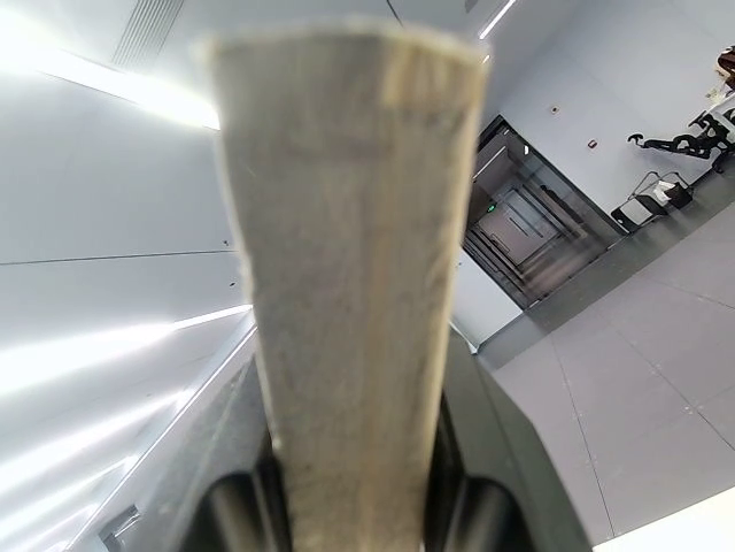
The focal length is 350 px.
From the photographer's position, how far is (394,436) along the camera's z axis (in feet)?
0.20

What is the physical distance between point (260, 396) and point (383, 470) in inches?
1.03

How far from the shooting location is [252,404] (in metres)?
0.06

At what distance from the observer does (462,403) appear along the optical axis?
0.06m

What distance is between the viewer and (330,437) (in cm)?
6.1

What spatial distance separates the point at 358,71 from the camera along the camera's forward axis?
0.05 m

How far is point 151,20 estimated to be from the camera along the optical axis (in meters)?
1.42

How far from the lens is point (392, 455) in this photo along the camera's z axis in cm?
6.1

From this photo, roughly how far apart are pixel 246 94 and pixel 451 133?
31 millimetres

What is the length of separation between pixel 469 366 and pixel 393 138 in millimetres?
45

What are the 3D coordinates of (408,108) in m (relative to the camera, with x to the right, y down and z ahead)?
(0.006, -0.027, 0.051)

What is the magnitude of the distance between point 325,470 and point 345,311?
2.9 centimetres

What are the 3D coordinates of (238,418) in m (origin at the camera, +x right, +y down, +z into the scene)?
(-0.023, 0.022, 0.062)

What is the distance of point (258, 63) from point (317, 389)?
5.0 centimetres

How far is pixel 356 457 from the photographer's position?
6.1 centimetres

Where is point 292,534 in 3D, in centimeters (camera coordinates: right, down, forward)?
(-1.4, 4.5, 6.5)

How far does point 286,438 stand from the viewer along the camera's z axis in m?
0.06
